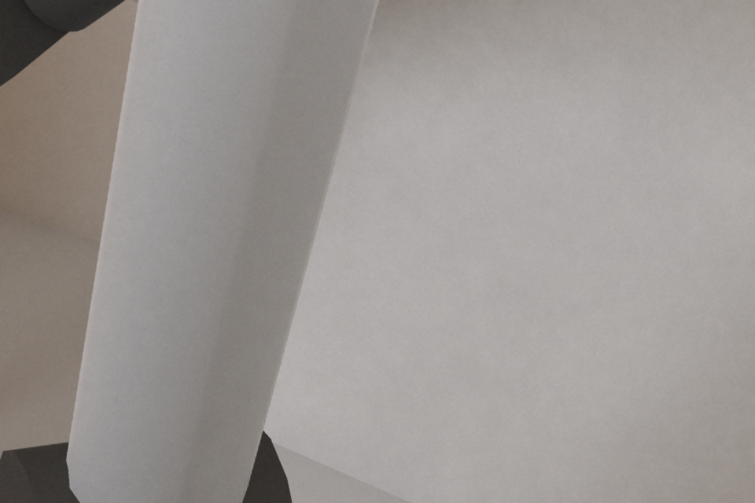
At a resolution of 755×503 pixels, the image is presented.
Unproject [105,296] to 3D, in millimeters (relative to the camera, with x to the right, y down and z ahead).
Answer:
(-72, 12, 412)

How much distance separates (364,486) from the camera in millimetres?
782

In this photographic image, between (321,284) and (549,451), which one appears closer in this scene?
(549,451)

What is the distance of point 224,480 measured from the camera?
44.7 centimetres

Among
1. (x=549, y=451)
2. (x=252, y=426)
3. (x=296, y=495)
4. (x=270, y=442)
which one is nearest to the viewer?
(x=252, y=426)

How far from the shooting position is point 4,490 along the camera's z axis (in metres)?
0.493

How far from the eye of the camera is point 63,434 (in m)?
2.911

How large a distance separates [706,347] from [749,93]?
10.8cm

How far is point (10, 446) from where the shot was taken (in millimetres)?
2850

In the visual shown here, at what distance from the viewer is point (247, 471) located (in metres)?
0.457

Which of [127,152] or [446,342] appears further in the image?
[446,342]

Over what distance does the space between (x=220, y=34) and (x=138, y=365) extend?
108 millimetres

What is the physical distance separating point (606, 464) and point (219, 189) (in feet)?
1.190

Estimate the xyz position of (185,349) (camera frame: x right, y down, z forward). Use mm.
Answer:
(-50, 26, 406)

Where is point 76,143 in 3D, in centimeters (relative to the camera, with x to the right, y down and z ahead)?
(-76.8, -27.6, 396.0)

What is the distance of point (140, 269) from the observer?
395 mm

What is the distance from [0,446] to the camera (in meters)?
2.845

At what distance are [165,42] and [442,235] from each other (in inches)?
14.78

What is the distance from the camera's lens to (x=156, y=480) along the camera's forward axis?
438mm

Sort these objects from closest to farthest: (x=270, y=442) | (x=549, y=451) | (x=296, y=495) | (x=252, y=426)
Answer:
(x=252, y=426) < (x=270, y=442) < (x=549, y=451) < (x=296, y=495)

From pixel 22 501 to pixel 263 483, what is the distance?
73mm

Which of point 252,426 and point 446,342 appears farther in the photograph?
point 446,342

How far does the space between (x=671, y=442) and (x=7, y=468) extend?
30.1cm
